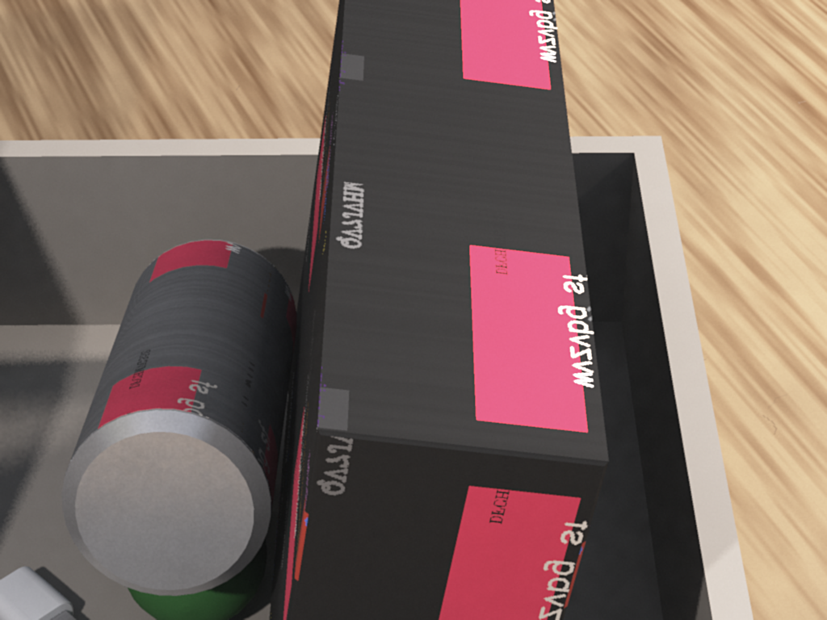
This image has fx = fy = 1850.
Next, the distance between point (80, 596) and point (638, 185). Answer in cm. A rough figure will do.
22
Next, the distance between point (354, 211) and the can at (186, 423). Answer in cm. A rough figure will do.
7
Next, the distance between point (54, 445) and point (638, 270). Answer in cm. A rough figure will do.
20
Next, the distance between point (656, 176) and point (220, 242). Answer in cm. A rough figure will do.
14
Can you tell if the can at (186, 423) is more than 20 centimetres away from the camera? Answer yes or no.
Yes
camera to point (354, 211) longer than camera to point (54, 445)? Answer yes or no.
No
